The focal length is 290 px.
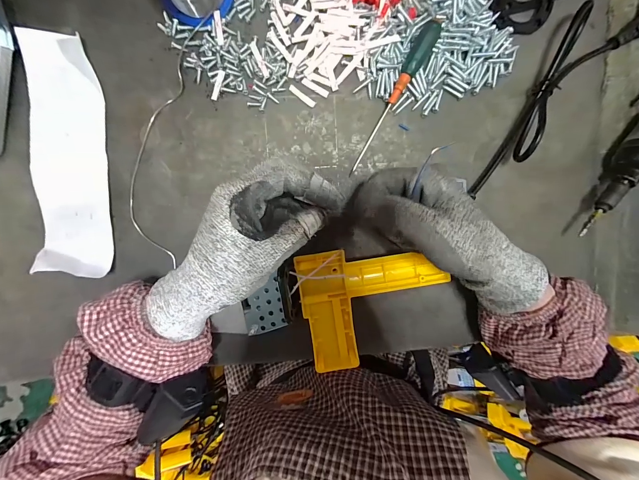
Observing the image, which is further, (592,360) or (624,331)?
(624,331)

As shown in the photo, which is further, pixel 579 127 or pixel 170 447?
pixel 170 447

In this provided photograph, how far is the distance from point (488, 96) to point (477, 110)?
17 millimetres

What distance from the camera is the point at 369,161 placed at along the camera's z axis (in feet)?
0.935

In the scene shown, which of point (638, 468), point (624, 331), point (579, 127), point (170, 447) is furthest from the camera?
point (170, 447)

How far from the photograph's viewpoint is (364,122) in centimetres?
28.0

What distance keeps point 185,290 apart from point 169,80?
201 mm

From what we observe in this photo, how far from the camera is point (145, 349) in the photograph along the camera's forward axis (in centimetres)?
21.3

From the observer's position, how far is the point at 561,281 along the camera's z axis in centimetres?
23.2

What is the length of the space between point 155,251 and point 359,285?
20.5 cm

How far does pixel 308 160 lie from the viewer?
282 mm

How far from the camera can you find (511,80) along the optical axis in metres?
0.279

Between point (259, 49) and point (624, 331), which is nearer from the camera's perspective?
point (259, 49)

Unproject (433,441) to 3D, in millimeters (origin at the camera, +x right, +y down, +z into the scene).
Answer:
(98, 174, 247)

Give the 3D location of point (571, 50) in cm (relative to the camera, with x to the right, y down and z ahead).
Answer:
(24.2, -18.2, 27.4)

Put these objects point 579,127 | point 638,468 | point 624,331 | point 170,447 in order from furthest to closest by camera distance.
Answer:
1. point 170,447
2. point 624,331
3. point 579,127
4. point 638,468

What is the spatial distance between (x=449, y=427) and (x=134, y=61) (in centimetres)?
44.4

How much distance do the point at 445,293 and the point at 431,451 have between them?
0.467ft

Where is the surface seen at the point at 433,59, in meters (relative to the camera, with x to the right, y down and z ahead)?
(0.108, -0.171, 0.271)

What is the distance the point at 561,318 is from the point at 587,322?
0.026m

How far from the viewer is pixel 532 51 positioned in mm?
280

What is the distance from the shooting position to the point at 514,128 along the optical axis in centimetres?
28.4

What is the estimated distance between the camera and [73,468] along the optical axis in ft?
0.780
